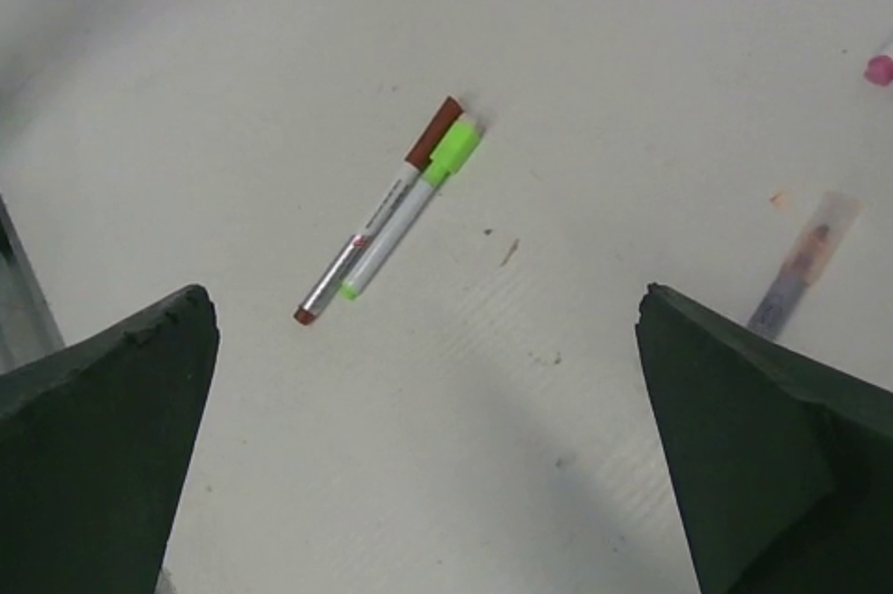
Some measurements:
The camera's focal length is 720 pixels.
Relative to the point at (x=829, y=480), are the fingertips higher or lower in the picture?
higher
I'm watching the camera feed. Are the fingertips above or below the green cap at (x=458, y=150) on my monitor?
below
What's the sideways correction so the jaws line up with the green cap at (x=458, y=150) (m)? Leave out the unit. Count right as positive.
0.013
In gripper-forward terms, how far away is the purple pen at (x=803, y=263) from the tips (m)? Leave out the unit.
0.088
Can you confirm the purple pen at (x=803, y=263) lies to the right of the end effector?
yes
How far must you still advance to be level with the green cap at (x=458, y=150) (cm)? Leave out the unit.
17.7
